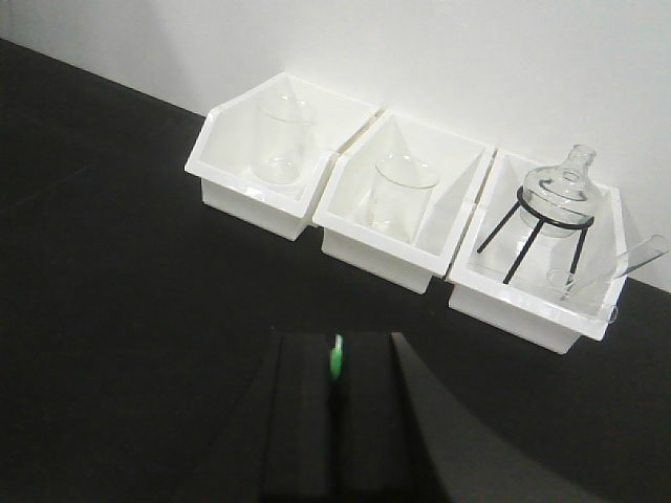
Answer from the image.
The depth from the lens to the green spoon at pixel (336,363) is 11.2 cm.
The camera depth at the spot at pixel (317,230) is 63.9 cm.
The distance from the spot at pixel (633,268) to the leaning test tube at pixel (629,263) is 0.8 cm.
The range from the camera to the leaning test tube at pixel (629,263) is 47.6 cm.
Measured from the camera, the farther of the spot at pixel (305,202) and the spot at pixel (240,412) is the spot at pixel (305,202).
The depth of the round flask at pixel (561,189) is 52.6 cm.
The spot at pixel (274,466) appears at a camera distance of 7.5 cm.
